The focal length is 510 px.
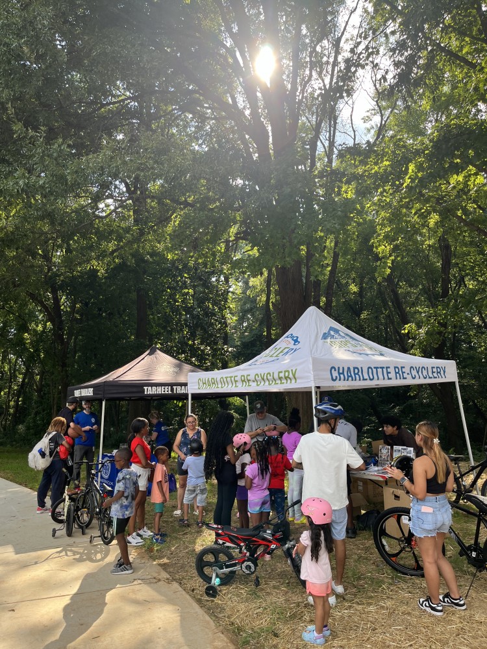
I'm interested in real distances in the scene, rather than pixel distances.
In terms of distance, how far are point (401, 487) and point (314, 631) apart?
10.7ft

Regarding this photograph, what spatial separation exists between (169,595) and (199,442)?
271 centimetres

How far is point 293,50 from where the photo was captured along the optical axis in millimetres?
13695

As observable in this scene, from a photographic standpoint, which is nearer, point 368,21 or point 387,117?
point 368,21

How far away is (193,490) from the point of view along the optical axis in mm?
7855

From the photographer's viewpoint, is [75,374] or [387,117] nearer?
[387,117]

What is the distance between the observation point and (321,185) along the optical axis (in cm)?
1262

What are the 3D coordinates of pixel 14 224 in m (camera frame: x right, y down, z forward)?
(-6.00, -2.63, 13.37)

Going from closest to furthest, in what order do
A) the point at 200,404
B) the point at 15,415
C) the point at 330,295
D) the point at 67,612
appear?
the point at 67,612, the point at 330,295, the point at 200,404, the point at 15,415

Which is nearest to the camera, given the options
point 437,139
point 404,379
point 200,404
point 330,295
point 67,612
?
point 67,612

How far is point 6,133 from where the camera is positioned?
37.3 ft

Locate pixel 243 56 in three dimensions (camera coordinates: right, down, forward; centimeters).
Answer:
(1, -684, 1304)

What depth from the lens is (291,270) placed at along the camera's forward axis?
1331 centimetres

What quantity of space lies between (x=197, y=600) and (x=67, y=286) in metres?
20.2

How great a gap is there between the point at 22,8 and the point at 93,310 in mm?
15833

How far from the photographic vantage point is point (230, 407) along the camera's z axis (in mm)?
28266

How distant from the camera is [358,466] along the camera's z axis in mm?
5031

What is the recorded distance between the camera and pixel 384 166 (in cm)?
1302

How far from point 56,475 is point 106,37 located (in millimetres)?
9169

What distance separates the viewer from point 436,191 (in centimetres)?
1374

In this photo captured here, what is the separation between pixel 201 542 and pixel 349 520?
7.04 feet

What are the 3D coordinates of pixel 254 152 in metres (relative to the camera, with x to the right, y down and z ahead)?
(0.30, -4.77, 14.11)

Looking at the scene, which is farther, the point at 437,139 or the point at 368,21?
the point at 368,21
